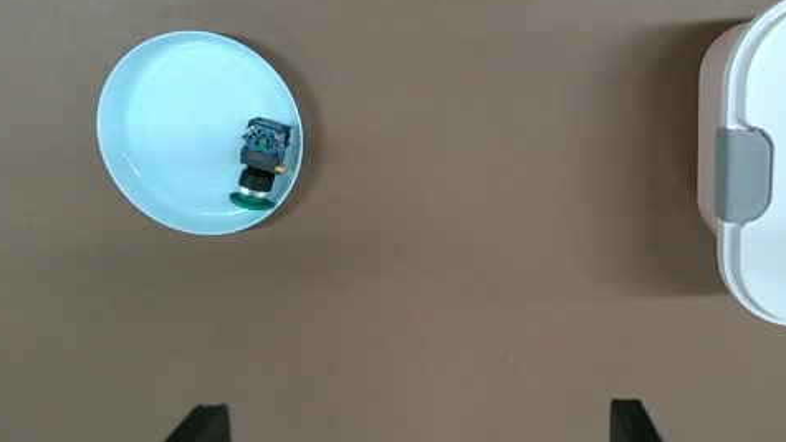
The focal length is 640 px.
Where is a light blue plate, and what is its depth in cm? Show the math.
Position in the image: (179, 98)
Opposite edges: (98, 133), (301, 133)
Size in pixels = 301 - 98 = 203 px
True size: about 18.4 cm
Distance from the camera = focal length * true size / size in pixels = 640 * 18.4 / 203 = 58.0 cm
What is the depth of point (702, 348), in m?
0.628
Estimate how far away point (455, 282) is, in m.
0.617
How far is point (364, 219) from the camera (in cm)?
60.4
